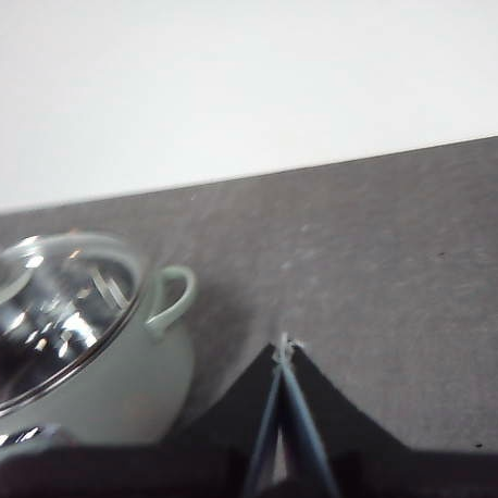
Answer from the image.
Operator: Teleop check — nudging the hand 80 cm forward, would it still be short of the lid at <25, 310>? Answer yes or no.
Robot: no
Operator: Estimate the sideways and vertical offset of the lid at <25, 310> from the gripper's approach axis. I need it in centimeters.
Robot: left by 25.2 cm, then down by 14.6 cm
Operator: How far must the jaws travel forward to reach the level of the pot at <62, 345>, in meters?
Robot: 0.317 m
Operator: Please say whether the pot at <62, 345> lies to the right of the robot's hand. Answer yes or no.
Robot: no
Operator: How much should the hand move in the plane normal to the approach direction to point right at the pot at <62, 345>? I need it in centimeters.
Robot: left by 22.5 cm, then down by 18.8 cm
